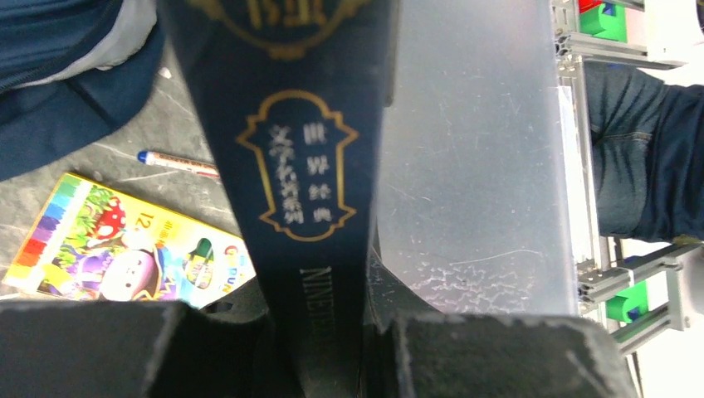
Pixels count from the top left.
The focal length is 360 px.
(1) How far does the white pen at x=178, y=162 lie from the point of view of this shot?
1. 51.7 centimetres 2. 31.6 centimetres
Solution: 2.
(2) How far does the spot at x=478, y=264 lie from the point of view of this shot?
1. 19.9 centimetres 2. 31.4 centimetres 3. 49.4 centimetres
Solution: 3.
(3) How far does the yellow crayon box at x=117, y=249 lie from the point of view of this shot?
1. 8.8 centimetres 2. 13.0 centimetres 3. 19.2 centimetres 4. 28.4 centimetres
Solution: 4.
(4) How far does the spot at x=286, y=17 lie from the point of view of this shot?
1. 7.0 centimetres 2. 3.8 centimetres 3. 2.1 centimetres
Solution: 2.
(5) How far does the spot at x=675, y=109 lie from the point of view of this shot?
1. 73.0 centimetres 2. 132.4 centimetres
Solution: 1.
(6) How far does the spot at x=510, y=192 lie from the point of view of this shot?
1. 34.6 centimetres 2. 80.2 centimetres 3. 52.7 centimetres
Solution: 3.
